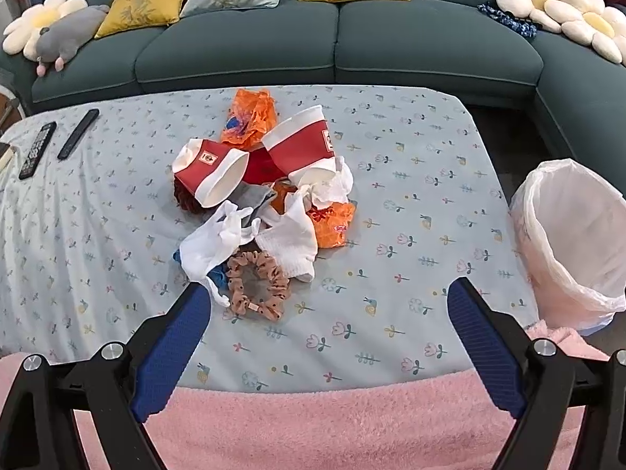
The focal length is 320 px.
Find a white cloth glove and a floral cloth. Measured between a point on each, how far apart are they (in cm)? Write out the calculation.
White cloth glove: at (291, 237), depth ≈ 33.9 cm
Floral cloth: at (75, 263), depth ≈ 34.6 cm
Difference across the image ≈ 32.1 cm
Depth difference = 34.6 - 33.9 = 0.7 cm
Distance = sqrt(difference across the image^2 + depth difference^2) = sqrt(32.1^2 + 0.7^2) = 32.1 cm
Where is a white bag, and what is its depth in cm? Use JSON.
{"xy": [583, 242], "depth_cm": 44.2}
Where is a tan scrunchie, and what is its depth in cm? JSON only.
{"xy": [268, 270], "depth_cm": 31.5}
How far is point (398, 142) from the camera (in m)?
0.482
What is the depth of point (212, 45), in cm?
91.1
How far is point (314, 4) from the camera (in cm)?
105.1
